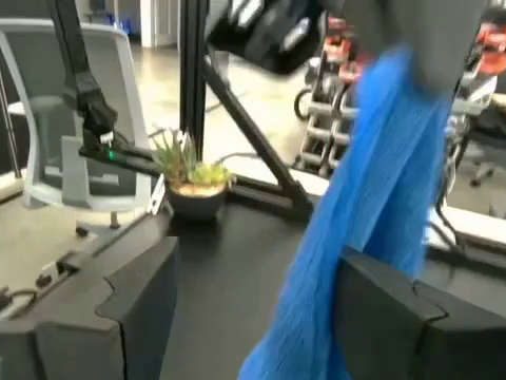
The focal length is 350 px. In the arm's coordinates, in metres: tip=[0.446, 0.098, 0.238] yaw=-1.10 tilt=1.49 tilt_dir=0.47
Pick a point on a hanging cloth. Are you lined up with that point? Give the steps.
Hanging cloth: pixel (353, 211)
Where the gripper would land if it went straight down: below the picture
Gap right in the picture ~ 0.026 m
Gap up in the picture ~ -0.008 m, after correcting for the viewing angle (in raw pixels, the point is above the landing spot)
Picture right, in the arm's axes = (cos(yaw), sin(yaw)) = (cos(-1.10), sin(-1.10)) = (0.454, -0.891)
Picture up, in the arm's axes = (-sin(yaw), cos(yaw)) = (0.891, 0.454)
Move = gap right * picture right + gap up * picture up = 0.026 * (0.454, -0.891) + (-0.008) * (0.891, 0.454) = (0.005, -0.027) m
Goal = tip + move = (0.446, 0.098) + (0.005, -0.027) = (0.451, 0.071) m
Distance to move = sqrt(0.005**2 + (-0.027)**2) = 0.027 m
Lined up (within 0.02 m)? 0.027 >= 0.02, so no
